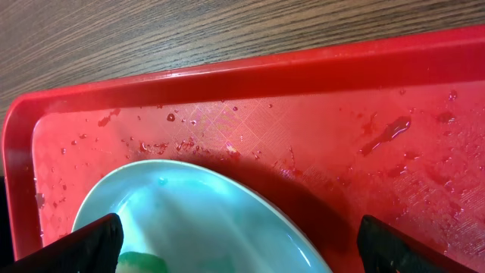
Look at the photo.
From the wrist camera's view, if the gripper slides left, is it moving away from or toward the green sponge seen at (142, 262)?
toward
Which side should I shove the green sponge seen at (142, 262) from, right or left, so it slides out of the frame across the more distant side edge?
left
